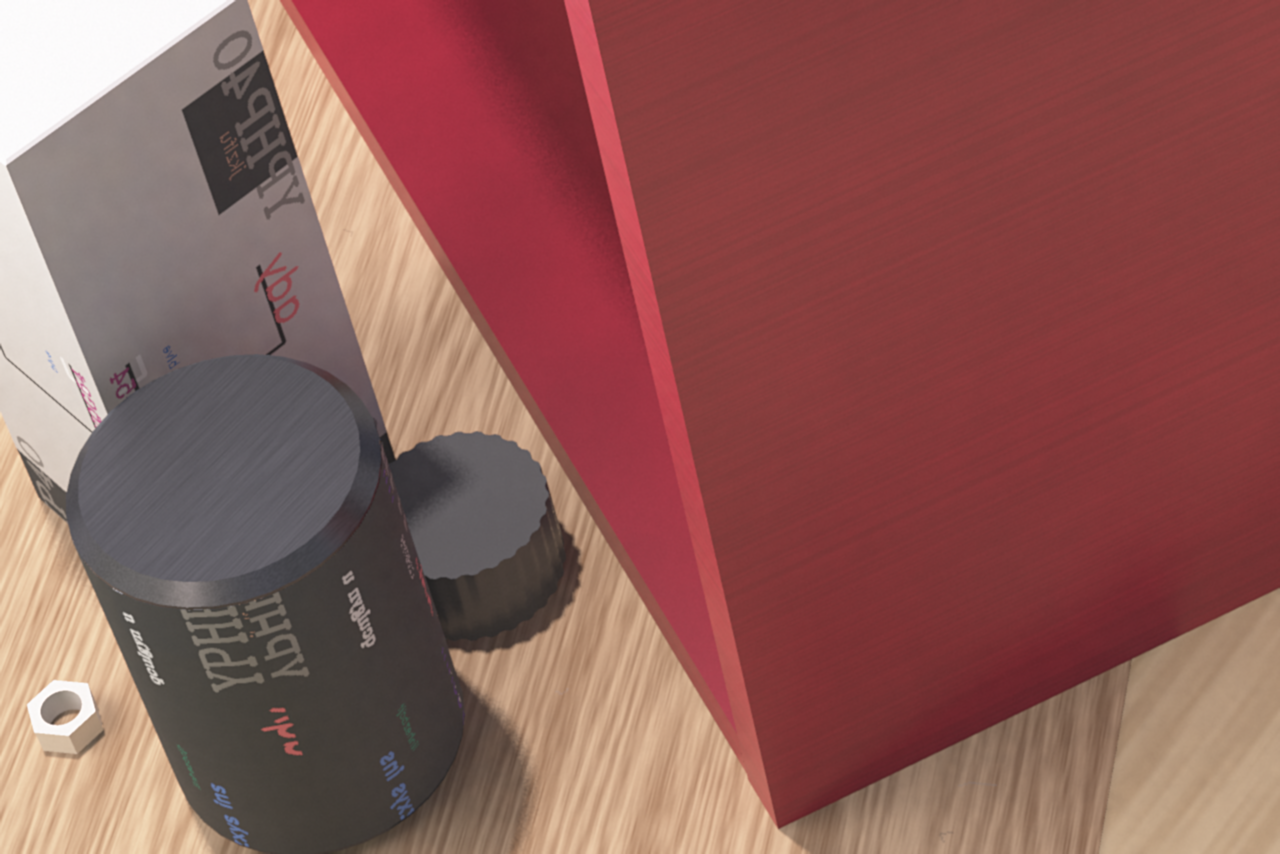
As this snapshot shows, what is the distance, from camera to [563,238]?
103.5 cm

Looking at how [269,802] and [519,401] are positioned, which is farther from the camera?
[519,401]

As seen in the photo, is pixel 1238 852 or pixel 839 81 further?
pixel 1238 852

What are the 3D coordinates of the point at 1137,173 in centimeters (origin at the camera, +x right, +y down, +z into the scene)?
(10.5, -5.4, 81.4)

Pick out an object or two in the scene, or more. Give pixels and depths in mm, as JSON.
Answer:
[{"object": "nut", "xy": [59, 703], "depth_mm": 978}, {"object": "cap", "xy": [480, 530], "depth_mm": 963}]

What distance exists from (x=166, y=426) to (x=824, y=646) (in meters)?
0.160

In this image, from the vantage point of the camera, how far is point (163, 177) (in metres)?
0.887

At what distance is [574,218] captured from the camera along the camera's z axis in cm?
103.9

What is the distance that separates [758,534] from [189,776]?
0.558 feet

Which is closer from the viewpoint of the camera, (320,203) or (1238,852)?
(1238,852)

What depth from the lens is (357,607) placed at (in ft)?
2.885

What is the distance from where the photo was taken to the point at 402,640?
90.2cm

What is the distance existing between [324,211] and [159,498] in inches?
8.62

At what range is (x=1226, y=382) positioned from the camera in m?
0.879

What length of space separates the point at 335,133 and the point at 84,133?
0.787 feet

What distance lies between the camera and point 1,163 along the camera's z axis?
85.2cm

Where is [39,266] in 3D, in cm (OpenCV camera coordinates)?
(-13.8, -3.7, 88.1)

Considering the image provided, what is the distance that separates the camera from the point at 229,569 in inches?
33.80
